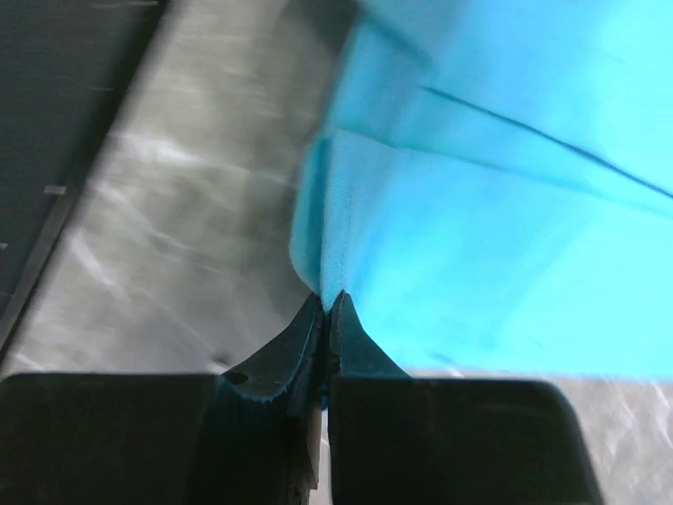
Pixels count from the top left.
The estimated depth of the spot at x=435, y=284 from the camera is 19.0 cm.
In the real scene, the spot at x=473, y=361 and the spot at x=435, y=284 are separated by 5.4 cm, point to point.
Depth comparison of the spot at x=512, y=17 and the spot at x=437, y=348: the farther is the spot at x=437, y=348.
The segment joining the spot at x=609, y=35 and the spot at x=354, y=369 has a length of 17.1 cm.
